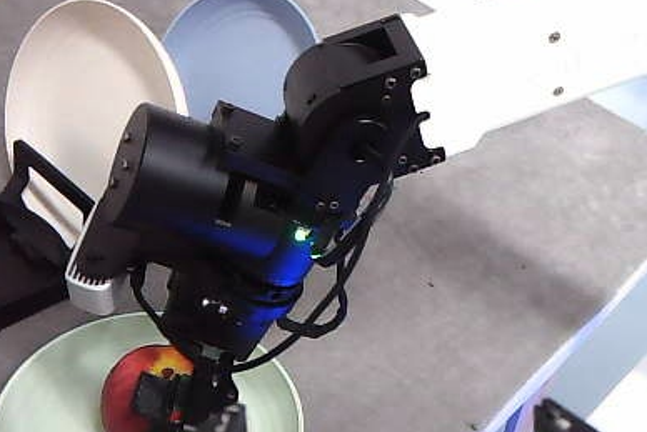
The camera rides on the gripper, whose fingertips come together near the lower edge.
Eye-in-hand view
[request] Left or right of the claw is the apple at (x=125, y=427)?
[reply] Left.
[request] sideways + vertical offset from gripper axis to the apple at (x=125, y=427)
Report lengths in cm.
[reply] Left 16.8 centimeters; down 18.7 centimeters.
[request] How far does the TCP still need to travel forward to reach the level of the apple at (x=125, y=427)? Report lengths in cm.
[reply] About 30.0 centimeters.
